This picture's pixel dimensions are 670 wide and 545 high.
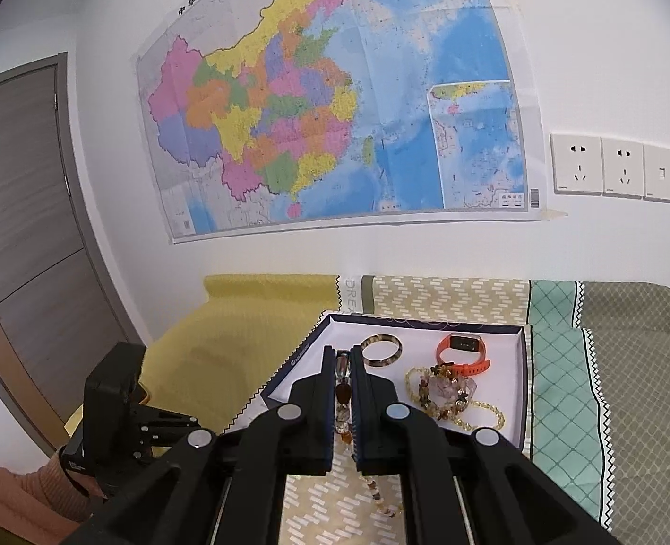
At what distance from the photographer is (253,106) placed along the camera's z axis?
48.2cm

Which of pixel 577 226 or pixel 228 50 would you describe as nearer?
pixel 577 226

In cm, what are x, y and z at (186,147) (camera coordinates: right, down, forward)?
(-37.2, -31.5, 61.5)

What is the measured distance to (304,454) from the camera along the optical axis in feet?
0.208

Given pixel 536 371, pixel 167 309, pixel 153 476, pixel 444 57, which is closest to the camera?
pixel 153 476

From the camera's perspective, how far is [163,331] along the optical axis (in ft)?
4.060

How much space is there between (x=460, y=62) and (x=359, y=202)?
0.288 metres

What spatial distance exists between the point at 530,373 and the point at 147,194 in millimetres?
1076

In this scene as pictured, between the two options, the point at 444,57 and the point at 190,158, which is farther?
the point at 190,158

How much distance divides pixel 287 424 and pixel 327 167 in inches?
18.37

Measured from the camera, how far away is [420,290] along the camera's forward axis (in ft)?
1.554

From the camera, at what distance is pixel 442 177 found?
0.402 metres

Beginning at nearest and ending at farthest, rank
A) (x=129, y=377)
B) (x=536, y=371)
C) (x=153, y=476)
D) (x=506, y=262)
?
(x=153, y=476) < (x=129, y=377) < (x=536, y=371) < (x=506, y=262)

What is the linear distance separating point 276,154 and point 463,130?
335 millimetres

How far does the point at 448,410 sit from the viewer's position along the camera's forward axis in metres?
0.266

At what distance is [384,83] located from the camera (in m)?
0.370

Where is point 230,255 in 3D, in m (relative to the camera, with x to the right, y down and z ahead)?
(-0.265, -0.044, 0.706)

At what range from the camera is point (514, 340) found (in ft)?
1.079

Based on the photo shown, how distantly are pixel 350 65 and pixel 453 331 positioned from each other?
433 mm

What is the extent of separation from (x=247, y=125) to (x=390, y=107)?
28.7 centimetres

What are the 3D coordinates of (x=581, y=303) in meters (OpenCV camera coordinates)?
(0.392, 0.046, 0.336)

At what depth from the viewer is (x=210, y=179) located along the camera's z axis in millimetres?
623

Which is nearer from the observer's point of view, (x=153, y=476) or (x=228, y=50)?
(x=153, y=476)
